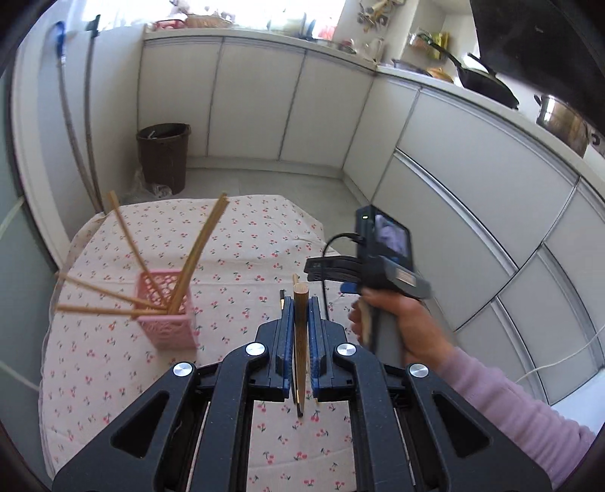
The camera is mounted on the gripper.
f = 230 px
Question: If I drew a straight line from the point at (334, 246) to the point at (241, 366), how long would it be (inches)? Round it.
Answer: Roughly 35 in

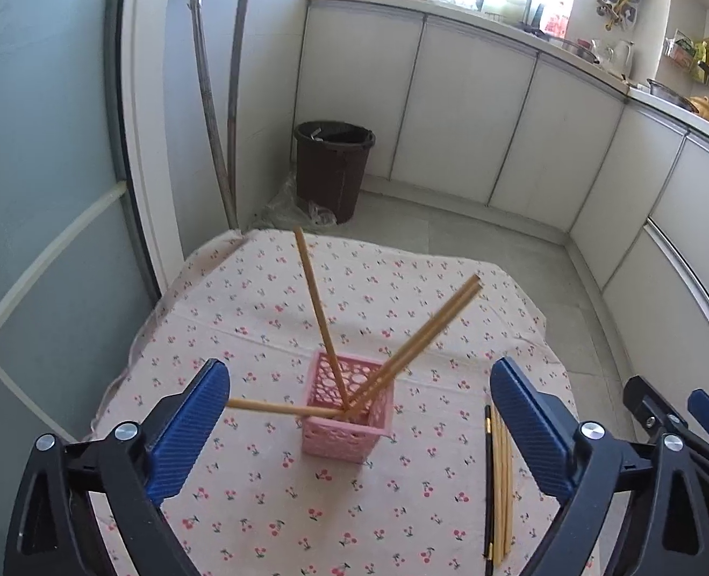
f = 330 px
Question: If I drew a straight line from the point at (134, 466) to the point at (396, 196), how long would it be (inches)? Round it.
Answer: Roughly 50 in

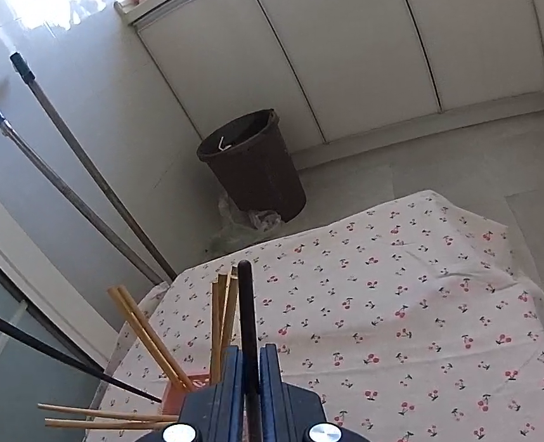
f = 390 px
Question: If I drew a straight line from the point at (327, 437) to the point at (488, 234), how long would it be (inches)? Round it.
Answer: Roughly 21 in

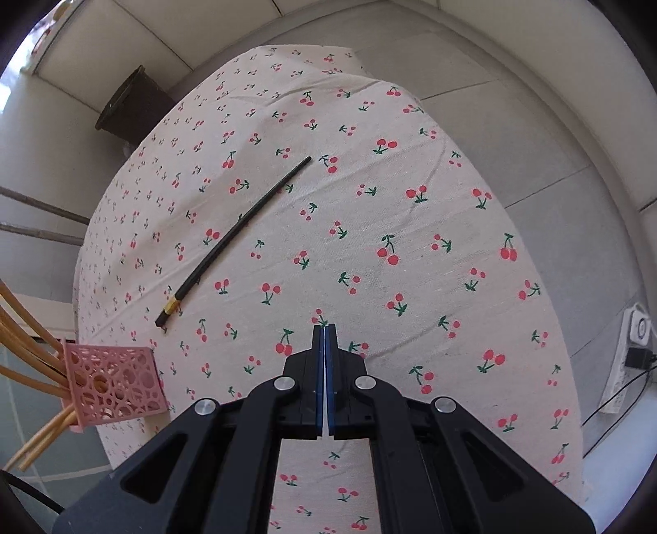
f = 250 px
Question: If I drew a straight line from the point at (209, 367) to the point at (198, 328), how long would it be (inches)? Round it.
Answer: Roughly 2 in

